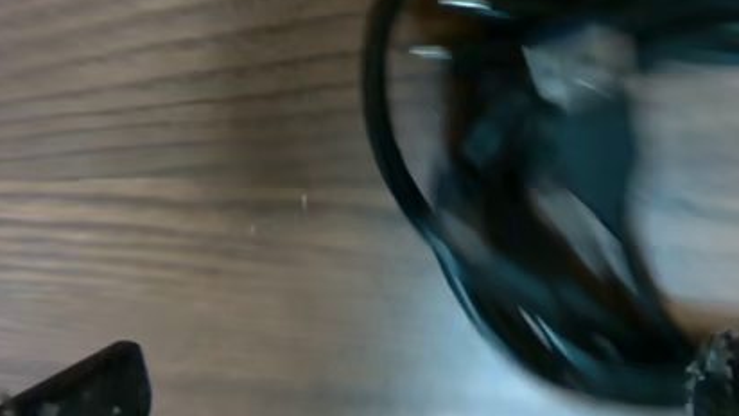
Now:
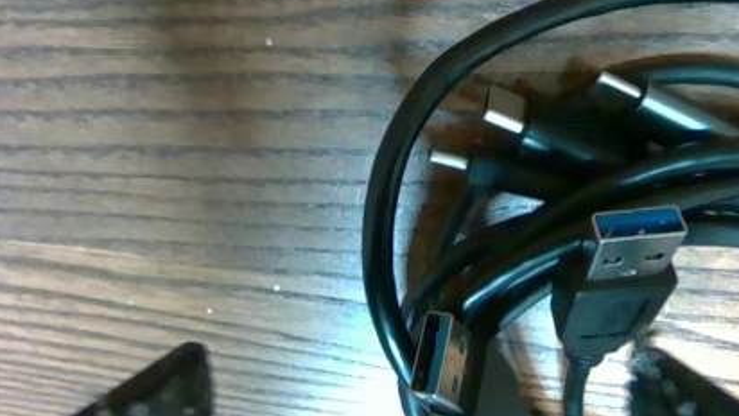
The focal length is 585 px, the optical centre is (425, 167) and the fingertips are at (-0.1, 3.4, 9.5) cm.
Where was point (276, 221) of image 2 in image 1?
[297, 133]
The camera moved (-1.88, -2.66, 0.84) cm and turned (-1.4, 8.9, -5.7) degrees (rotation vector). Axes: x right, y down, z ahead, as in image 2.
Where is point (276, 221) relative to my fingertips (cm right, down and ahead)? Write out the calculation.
Same point in image 1: (297, 133)
Lens distortion: small
Without the rotation = (297, 133) rotated by (1.4, -8.9, 5.7) degrees = (202, 99)
Parallax in y = 99 - 221 = -122 px
Pixels from centre = 99 - 167 = -68 px
Depth = (focal length * move down - pixels from centre * move ahead) / parallax = (585 * (-2.66) - (-68) * 0.84) / (-122) = (-1556.1 - (-57.12)) / (-122) = -1498.98 / (-122) = 12.3 cm
Right of the camera = (x - centre x) * depth / focal length = (276 - 425) * 12.3 / 585 = -3.1 cm
Down from the camera = (y - centre y) * depth / focal length = (221 - 167) * 12.3 / 585 = 1.1 cm
Offset = (right, down, depth) - fingertips = (-3.1, 1.1, 12.3) - (-0.1, 3.4, 9.5) = (-3.0, -2.3, 2.8) cm
Is that point where the fingertips would close? no
